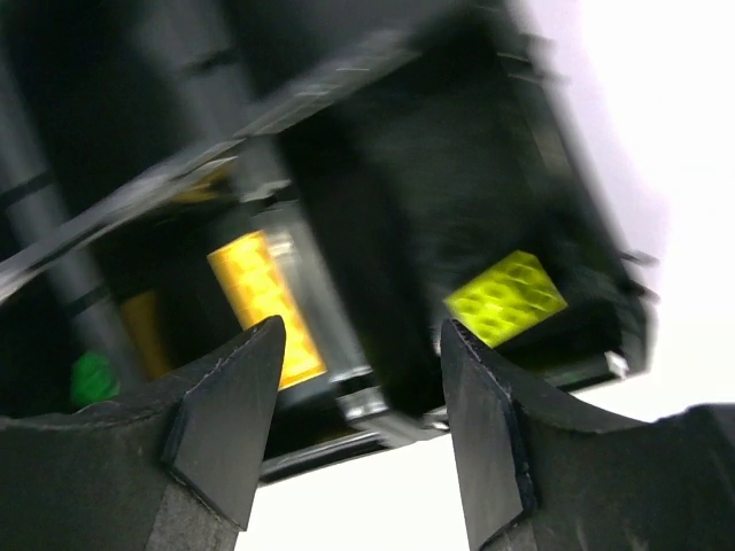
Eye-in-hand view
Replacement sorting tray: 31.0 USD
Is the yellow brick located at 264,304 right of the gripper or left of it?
left
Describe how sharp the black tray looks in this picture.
Rather blurry and out of focus.
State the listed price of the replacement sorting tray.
31.0 USD
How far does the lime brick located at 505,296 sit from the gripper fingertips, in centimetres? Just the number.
11
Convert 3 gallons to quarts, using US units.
12 quarts
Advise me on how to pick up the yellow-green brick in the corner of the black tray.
Grip it gently by two opposite sides and lift straight up, keeping clear of the tray walls.
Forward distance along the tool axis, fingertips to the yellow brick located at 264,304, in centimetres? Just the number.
8
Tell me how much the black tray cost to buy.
I can't tell what the tray cost from a photo.
